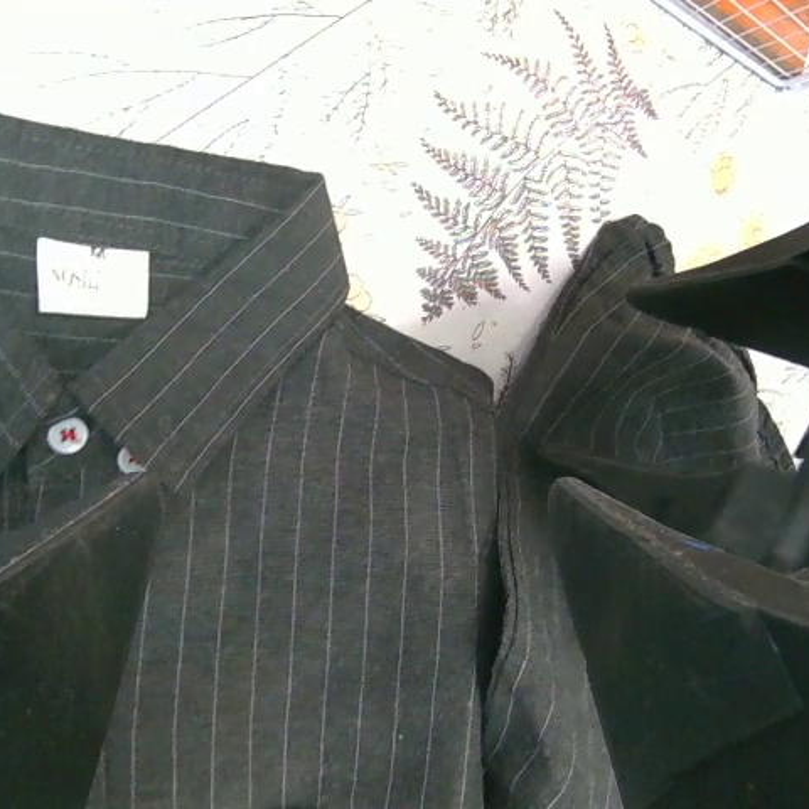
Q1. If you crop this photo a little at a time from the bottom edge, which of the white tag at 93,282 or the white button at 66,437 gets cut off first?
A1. the white button

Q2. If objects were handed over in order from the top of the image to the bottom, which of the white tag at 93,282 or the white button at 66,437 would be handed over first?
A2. the white tag

